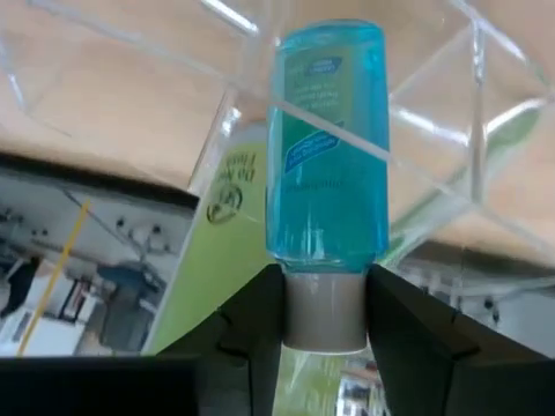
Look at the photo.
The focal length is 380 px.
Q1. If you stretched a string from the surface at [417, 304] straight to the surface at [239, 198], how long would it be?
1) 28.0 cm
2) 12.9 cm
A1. 2

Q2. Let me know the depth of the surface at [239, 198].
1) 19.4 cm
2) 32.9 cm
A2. 1

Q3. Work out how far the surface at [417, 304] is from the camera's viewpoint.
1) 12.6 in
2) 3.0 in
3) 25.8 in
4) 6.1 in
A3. 2

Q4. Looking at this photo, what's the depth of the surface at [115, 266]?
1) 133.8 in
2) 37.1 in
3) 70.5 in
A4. 1

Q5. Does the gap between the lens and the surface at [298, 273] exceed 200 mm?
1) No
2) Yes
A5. 1

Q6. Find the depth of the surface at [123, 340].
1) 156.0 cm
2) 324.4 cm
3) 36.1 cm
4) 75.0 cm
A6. 2

